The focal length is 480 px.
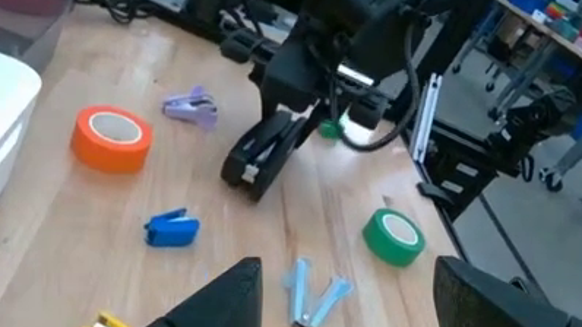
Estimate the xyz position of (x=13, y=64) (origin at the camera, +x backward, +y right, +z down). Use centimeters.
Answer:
(-30.9, -17.7, -6.3)

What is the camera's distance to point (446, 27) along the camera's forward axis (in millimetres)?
741

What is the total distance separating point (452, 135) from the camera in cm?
84.8

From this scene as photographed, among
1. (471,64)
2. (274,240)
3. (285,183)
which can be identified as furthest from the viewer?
(471,64)

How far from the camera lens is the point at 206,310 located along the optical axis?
7.7 cm

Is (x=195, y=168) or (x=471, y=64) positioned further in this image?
(x=471, y=64)

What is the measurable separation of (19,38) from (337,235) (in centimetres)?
37.3

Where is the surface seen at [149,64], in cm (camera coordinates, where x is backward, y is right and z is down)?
(-57.1, -16.7, -11.6)

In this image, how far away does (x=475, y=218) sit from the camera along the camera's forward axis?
2.748 meters

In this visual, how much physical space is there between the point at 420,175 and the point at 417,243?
0.224 metres

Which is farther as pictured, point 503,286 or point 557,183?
point 557,183

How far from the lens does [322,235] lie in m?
0.457

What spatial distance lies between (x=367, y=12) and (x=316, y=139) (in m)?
0.265

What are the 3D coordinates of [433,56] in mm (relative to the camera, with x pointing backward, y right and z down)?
(-760, 228, -171)

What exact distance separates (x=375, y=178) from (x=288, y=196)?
16.5 centimetres

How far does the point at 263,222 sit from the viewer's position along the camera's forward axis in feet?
1.415

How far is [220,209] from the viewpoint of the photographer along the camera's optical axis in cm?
41.6

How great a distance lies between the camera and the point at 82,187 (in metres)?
0.362

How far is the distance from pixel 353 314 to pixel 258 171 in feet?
0.493

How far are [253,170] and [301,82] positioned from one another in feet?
0.295

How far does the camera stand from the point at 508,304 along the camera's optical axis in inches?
3.05

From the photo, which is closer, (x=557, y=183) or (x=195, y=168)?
(x=195, y=168)

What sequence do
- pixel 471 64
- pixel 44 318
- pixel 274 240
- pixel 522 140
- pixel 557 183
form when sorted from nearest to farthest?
pixel 44 318 < pixel 274 240 < pixel 522 140 < pixel 557 183 < pixel 471 64
